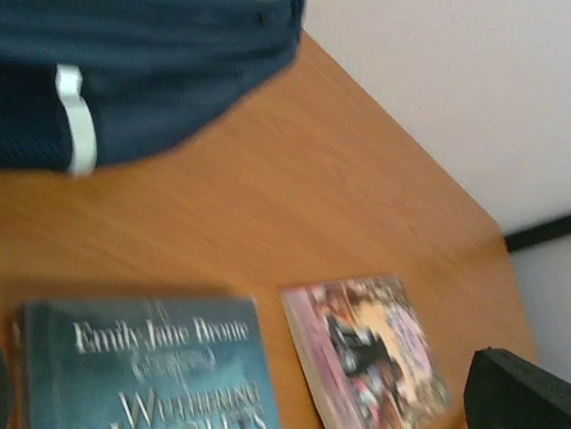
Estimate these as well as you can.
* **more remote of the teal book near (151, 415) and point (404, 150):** Point (404, 150)
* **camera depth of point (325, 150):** 20.2 inches
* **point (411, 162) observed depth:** 27.5 inches
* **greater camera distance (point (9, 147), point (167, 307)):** Point (167, 307)
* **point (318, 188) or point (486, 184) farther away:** Point (486, 184)
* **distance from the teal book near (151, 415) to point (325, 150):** 13.5 inches
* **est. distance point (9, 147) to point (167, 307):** 4.4 inches
